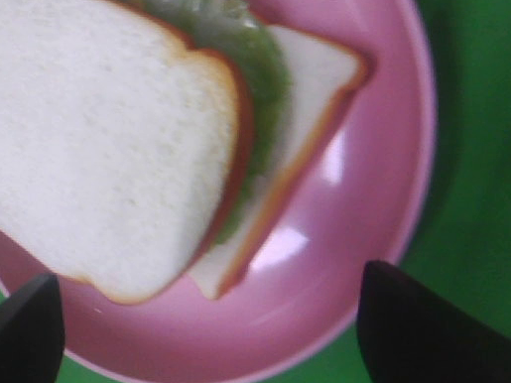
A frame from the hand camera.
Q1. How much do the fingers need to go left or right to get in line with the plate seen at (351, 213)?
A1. My estimate is 5.7 cm to the right.

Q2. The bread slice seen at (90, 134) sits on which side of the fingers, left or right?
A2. My answer: left.

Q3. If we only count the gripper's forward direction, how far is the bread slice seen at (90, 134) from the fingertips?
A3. Roughly 7.0 cm.

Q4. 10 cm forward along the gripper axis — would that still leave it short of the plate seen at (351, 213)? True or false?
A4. false

